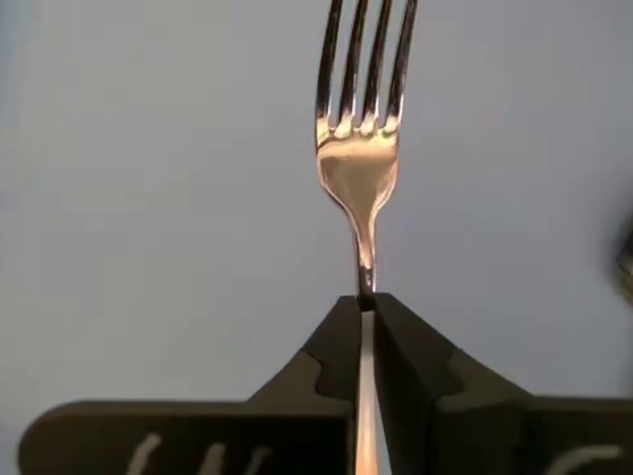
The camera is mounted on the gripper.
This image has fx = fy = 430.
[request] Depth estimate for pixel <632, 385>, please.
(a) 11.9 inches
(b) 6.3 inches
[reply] b
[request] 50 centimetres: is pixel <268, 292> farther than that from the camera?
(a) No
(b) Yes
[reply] a
